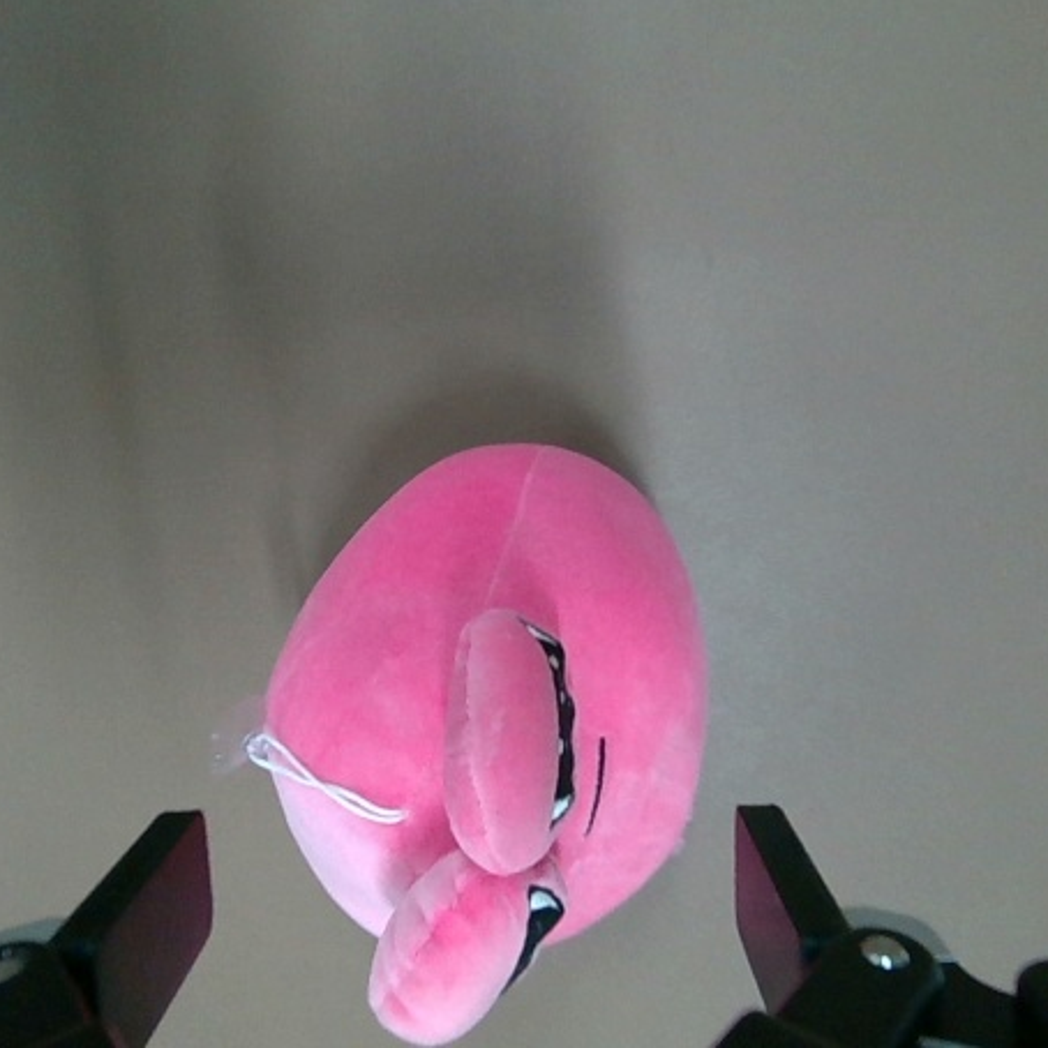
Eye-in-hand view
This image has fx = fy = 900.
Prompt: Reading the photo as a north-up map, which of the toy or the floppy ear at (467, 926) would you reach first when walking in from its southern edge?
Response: the floppy ear

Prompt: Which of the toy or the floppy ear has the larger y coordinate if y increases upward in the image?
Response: the toy

